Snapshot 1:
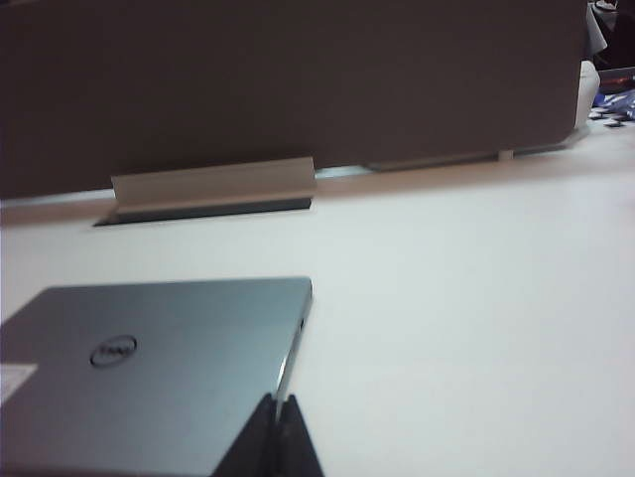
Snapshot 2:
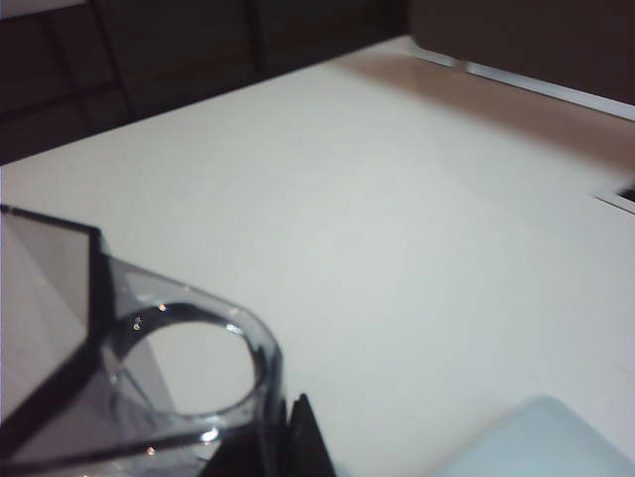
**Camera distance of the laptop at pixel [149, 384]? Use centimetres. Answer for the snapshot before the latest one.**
36.5 cm

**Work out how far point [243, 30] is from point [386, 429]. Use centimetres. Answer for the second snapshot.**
169.3 cm

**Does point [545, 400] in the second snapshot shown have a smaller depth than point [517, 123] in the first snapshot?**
yep

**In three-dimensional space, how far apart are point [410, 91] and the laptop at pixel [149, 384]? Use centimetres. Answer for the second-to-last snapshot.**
56.8 cm

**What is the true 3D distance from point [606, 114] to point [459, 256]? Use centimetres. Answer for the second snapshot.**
30.4 cm

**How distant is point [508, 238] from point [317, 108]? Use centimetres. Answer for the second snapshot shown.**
34.6 cm

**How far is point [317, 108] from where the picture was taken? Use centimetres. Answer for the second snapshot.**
61.8 cm

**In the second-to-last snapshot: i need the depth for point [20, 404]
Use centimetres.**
36.5 cm

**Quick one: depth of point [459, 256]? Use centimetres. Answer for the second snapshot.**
35.5 cm

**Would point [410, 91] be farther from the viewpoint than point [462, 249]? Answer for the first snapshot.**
yep

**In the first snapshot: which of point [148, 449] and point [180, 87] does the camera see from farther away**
point [180, 87]

